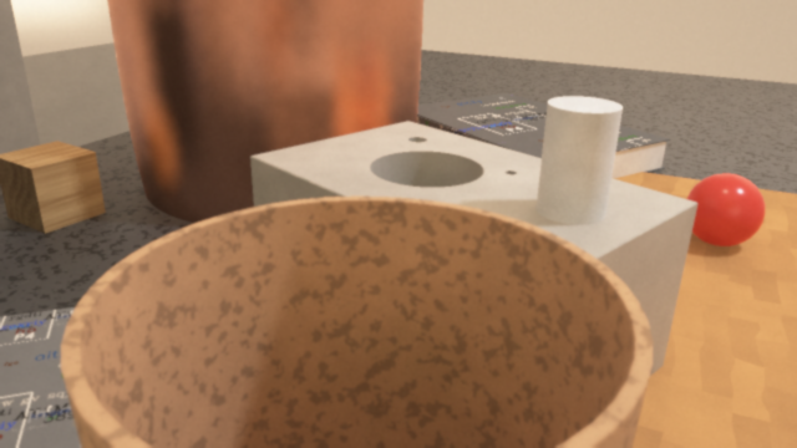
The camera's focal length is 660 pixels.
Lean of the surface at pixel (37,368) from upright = 90 deg
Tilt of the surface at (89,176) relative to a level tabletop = 90 deg
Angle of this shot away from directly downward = 67 deg
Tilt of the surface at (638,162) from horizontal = 90 deg
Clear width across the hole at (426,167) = 0.049 m
